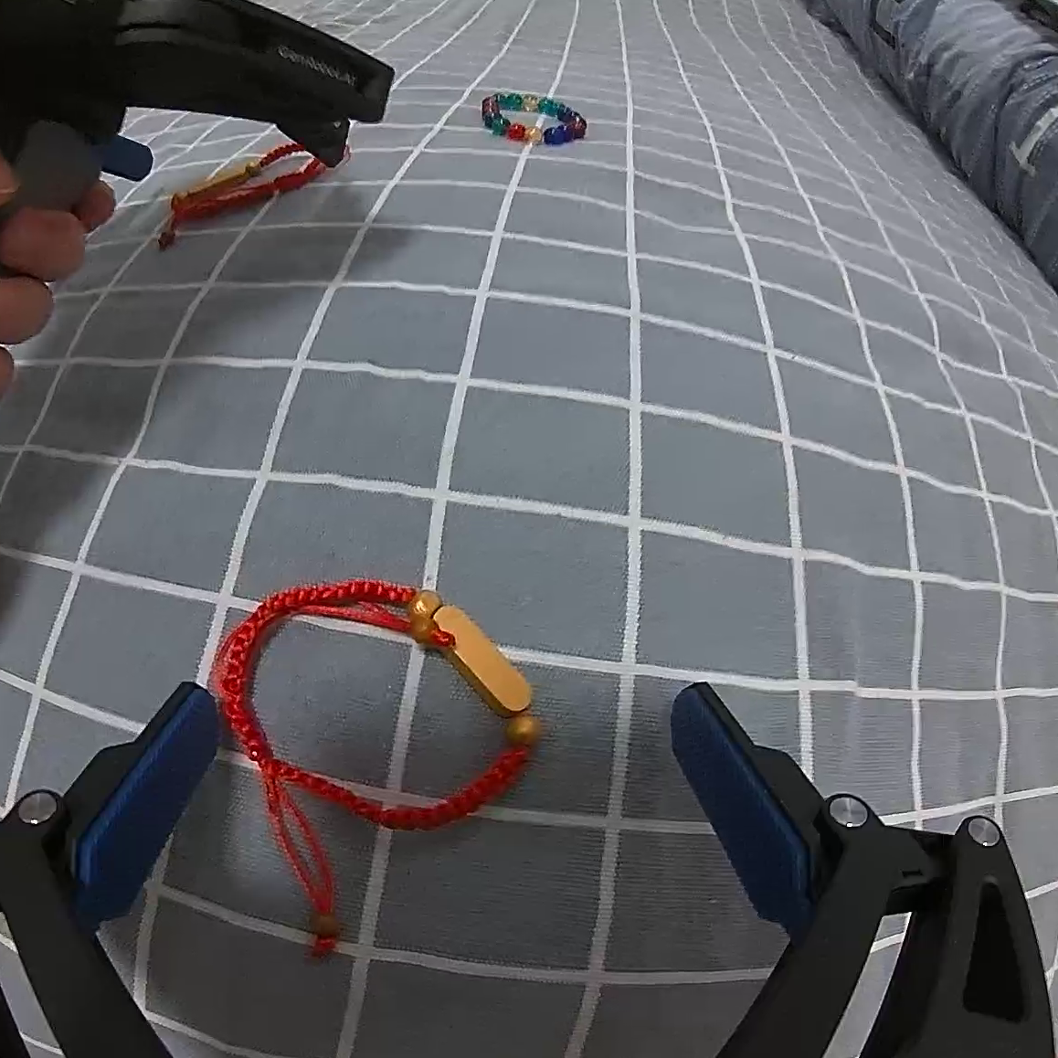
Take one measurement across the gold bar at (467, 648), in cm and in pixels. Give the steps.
Actual size ≈ 2.9 cm
Opposite edges: (436, 613), (523, 710)
Apparent size = √((523 − 436)² + (710 − 613)²) = 130 px
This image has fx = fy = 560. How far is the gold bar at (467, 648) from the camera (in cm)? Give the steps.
Depth = focal length × actual size / apparent size = 560 × 2.9 / 130 = 12.5 cm
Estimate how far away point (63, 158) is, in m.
0.095
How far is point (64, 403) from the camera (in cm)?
15.9
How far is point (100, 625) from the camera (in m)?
0.127
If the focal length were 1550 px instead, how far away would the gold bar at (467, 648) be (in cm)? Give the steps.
Depth = focal length × actual size / apparent size = 1550 × 2.9 / 130 = 34.6 cm
